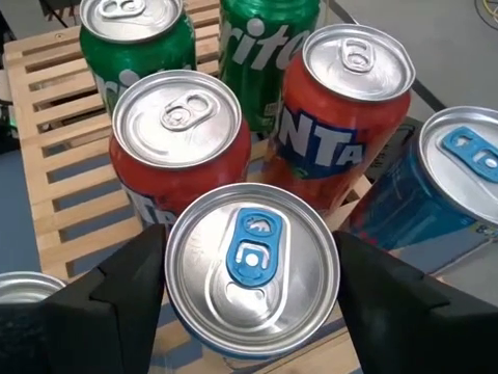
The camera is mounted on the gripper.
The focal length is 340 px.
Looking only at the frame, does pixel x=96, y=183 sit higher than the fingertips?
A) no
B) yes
B
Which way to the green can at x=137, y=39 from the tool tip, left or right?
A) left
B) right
A
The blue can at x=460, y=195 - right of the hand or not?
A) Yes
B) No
A
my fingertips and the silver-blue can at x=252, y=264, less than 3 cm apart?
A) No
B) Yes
B
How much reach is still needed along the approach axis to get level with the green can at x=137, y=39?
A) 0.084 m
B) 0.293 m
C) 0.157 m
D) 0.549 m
A
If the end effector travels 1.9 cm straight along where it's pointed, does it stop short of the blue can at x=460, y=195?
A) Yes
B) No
B
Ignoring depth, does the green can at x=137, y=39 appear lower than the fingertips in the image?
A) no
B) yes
A
